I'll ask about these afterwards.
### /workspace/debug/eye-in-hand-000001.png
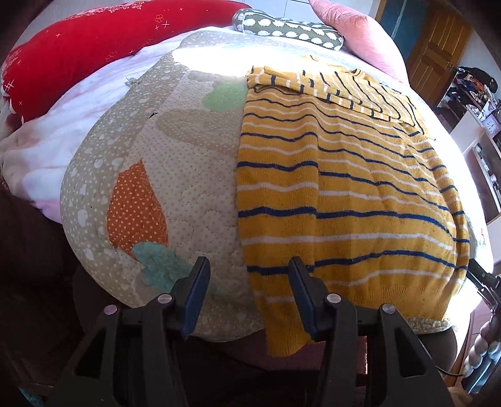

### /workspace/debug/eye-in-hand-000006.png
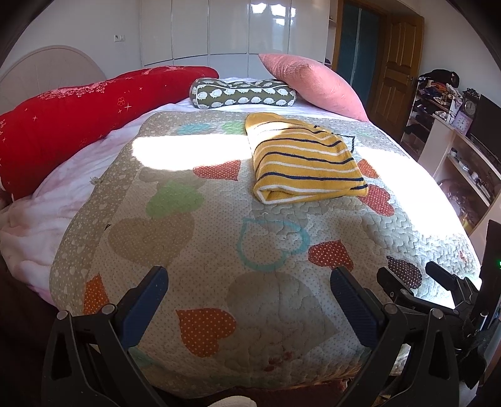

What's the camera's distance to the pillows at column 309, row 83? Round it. approximately 20 in
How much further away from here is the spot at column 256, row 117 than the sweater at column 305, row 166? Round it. approximately 6 in
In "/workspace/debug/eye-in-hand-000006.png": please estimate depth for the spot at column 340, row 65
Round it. approximately 84 in
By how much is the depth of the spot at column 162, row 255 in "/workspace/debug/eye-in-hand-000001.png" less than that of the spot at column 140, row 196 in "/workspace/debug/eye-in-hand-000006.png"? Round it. 6 in
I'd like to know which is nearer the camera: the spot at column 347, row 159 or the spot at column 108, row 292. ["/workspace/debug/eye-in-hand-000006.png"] the spot at column 108, row 292
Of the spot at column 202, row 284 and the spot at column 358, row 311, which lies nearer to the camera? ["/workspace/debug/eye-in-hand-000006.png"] the spot at column 358, row 311
